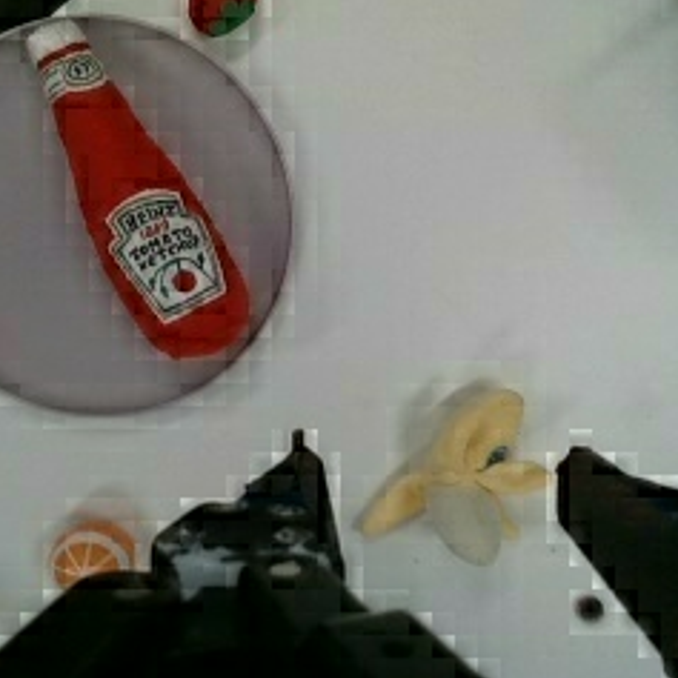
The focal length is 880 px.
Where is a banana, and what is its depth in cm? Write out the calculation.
Pixel: (453, 473)
Opposite edges: (431, 454), (515, 535)
Size in pixels = sqrt((515 - 431)^2 + (535 - 454)^2) = 117 px
Physical size: about 7.6 cm
Distance = focal length * physical size / size in pixels = 880 * 7.6 / 117 = 57.2 cm
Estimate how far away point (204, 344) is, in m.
0.518
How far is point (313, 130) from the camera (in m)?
0.565
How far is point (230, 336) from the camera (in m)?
0.524
